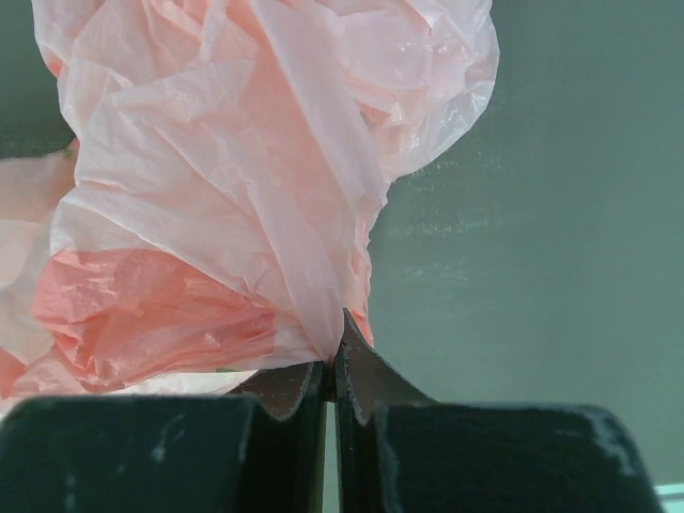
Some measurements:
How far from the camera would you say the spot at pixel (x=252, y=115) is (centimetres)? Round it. ~14 centimetres
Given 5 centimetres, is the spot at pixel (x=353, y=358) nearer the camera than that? no
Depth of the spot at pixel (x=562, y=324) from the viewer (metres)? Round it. ~0.26 metres
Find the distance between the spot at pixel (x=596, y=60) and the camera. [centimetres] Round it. ~19 centimetres
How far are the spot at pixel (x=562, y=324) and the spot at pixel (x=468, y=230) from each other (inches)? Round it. ~4 inches
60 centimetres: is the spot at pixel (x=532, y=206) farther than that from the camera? no
